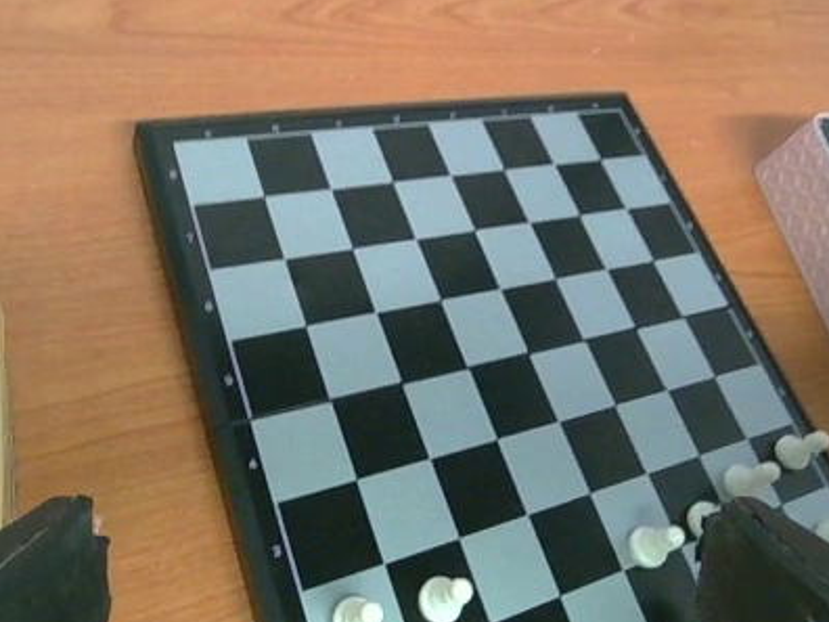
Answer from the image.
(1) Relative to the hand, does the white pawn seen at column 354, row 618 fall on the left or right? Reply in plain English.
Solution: Easy: left.
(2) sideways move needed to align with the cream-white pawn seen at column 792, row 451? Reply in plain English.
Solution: It's 180 mm to the right.
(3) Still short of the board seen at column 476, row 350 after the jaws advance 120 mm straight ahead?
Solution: Yes.
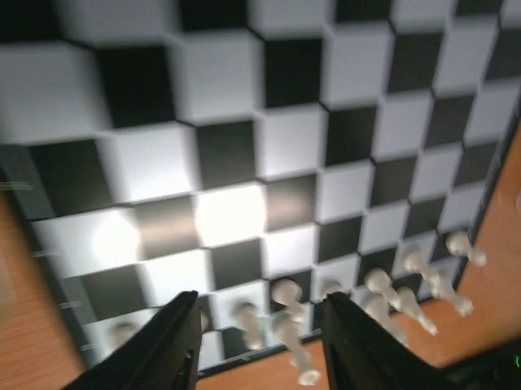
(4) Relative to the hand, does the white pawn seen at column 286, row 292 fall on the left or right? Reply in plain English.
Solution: Easy: right.
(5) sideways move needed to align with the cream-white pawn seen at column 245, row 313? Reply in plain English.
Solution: It's 10 mm to the left.
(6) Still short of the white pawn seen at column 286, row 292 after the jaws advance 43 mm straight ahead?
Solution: Yes.
